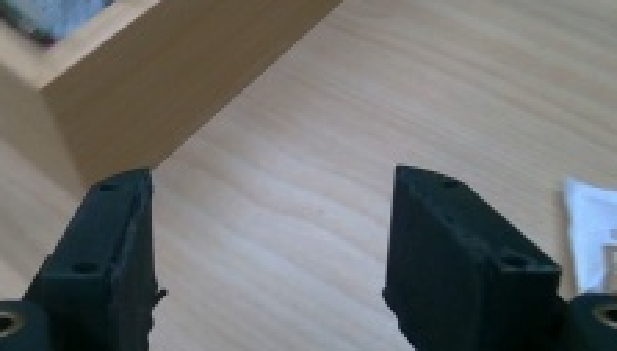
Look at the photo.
what is distance of the spot at (128, 76) to the camera
(Unit: mm) No need to be exact. Answer in JSON.

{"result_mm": 202}

what is distance of the spot at (62, 330) to the camera
(Unit: mm) No need to be exact. Answer in JSON.

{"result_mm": 69}

what is distance of the spot at (297, 109) to the camera
(Unit: mm) No need to be exact. Answer in JSON.

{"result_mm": 268}

what is distance of the spot at (513, 76) to the camera
(Unit: mm) No need to be exact. Answer in JSON.

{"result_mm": 284}

what is distance of the spot at (521, 156) to the camera
(Unit: mm) No need to be exact. Answer in JSON.

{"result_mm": 258}

what is distance of the spot at (195, 122) to the camera
(Unit: mm) No need to be exact. Answer in JSON.

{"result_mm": 253}

What is the depth value of the spot at (565, 53) in mm? No need to be exact. Answer in JSON.

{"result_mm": 293}

